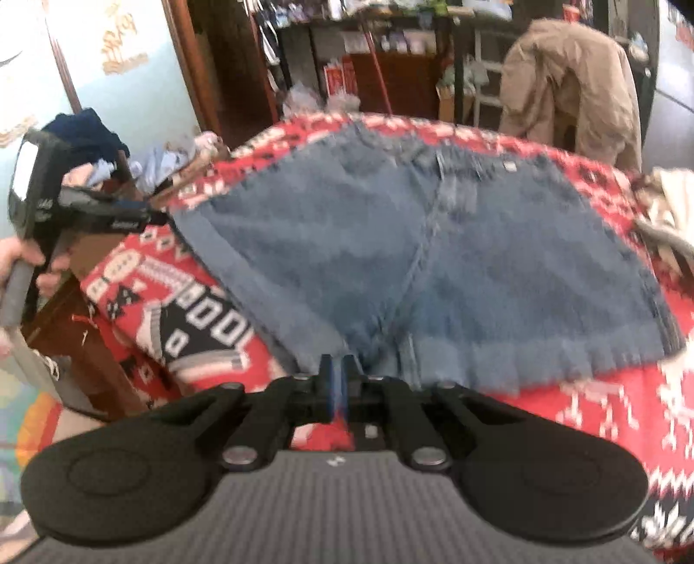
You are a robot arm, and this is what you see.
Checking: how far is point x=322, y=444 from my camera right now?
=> 18.6 cm
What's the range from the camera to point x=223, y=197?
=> 37.9 cm
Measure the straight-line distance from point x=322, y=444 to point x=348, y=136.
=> 42.0 cm
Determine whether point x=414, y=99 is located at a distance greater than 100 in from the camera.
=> no
